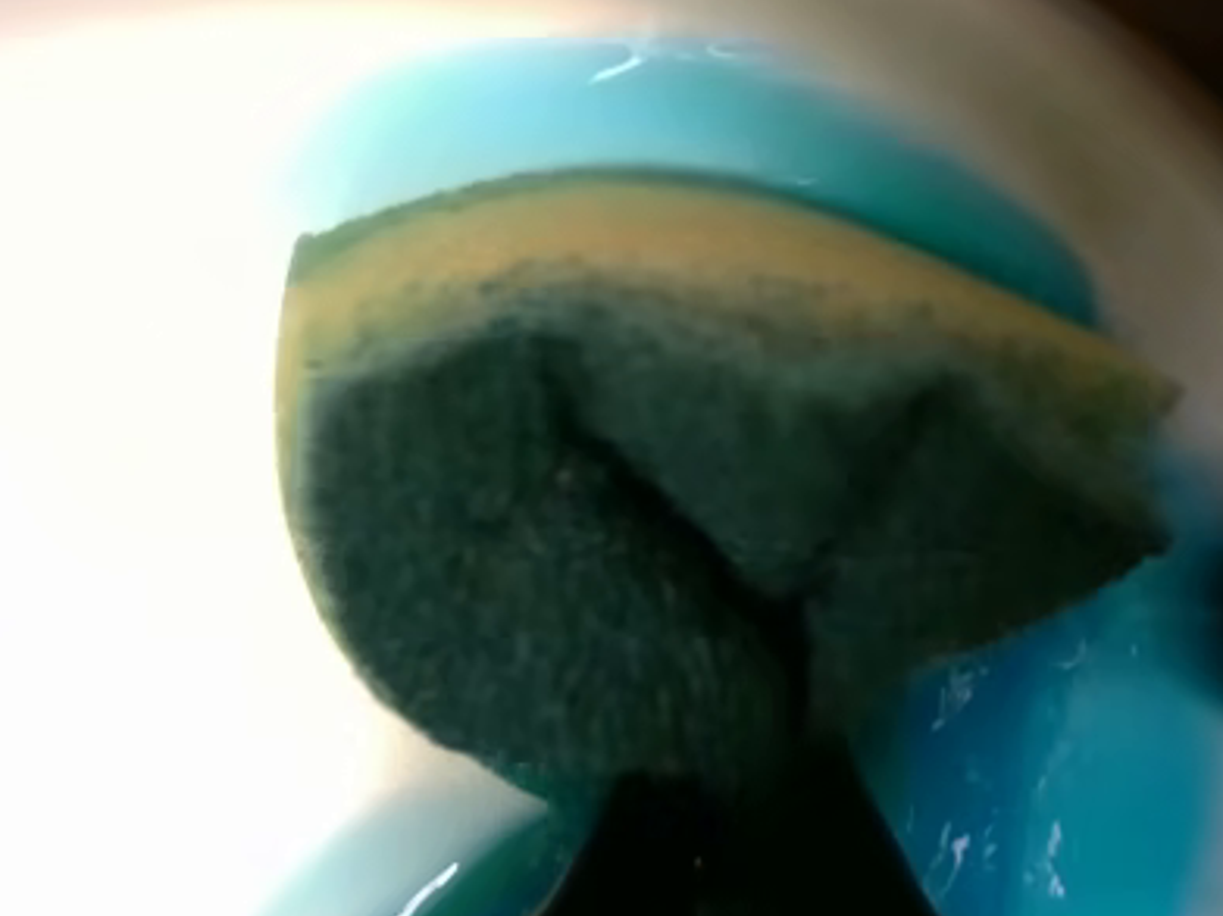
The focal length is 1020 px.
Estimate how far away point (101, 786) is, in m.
0.09
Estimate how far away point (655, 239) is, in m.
0.09
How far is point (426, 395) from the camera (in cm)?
8.7
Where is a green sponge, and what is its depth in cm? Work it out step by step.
Location: (708, 461)
Opposite edges: (286, 483), (1146, 483)
Size in pixels = 1146 − 286 = 860 px
Real size ≈ 8.3 cm
Depth = focal length × real size ÷ size in pixels = 1020 × 8.3 ÷ 860 = 9.8 cm
